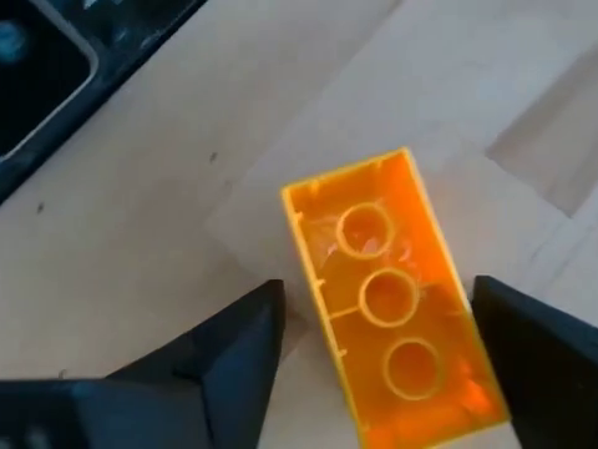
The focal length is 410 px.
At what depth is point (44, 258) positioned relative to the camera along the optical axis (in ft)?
0.404

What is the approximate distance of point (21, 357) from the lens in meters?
0.118

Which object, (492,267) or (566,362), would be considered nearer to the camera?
(566,362)

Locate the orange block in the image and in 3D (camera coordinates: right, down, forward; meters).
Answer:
[394, 306], at (0.021, 0.018, 0.087)

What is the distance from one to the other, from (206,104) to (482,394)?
0.108m

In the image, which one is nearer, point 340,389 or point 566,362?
point 566,362

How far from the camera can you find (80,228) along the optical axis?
123mm

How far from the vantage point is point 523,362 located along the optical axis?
0.250ft

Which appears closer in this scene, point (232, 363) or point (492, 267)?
point (232, 363)

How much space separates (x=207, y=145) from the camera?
4.85 inches

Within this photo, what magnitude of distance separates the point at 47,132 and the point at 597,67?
0.529ft

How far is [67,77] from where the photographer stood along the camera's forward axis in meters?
0.115

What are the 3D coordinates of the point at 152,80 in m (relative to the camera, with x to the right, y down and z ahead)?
(-0.045, -0.044, 0.130)

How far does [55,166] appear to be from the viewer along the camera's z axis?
128mm

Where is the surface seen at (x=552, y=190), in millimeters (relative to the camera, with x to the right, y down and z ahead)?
(71, -10, 106)

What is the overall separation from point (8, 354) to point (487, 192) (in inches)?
5.48

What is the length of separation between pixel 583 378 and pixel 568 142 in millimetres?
76

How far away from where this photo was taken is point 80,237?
12.3 centimetres
